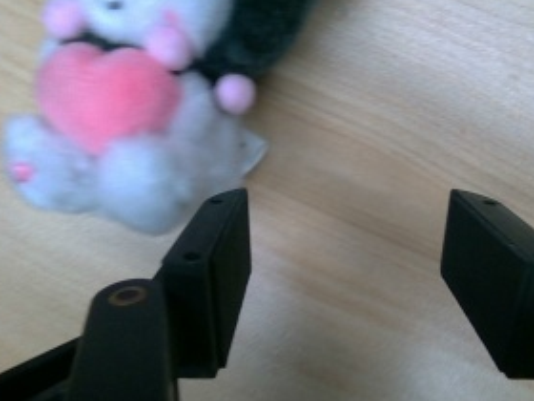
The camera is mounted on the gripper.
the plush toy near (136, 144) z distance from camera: 93 millimetres
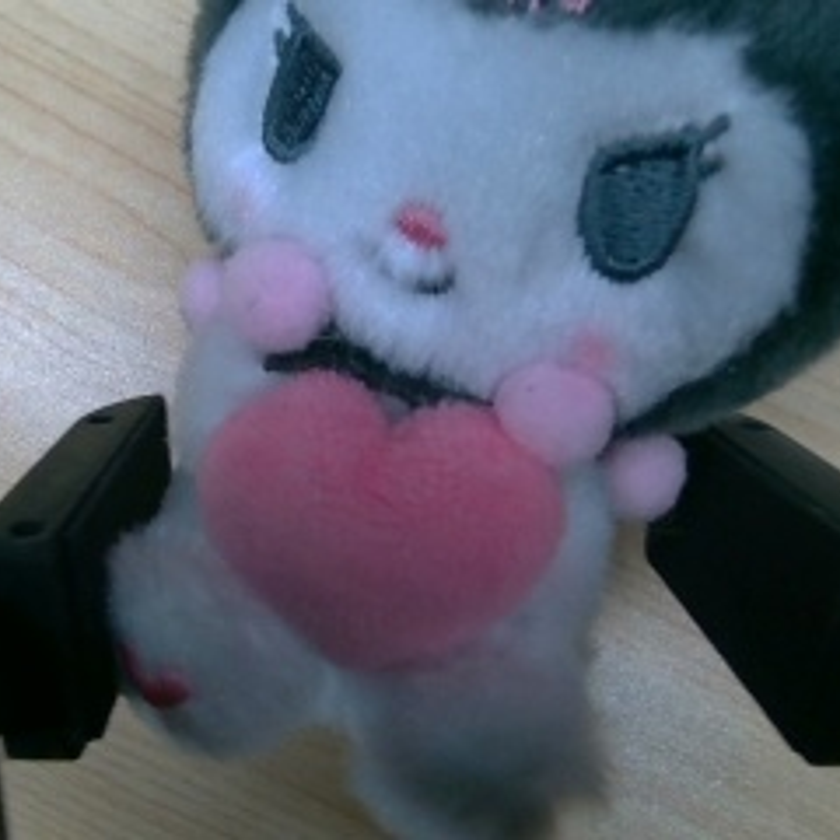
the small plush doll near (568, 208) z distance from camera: 54 millimetres
